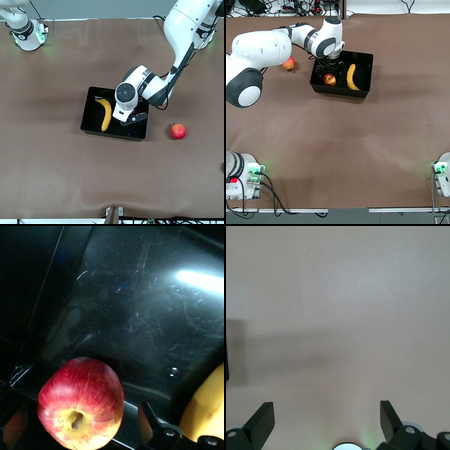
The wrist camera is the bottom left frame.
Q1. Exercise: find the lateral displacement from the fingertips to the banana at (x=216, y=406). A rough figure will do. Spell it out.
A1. Right four inches.

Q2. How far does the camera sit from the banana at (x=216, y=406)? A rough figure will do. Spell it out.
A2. Six inches.

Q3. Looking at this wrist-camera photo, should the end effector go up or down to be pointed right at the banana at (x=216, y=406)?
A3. Up.

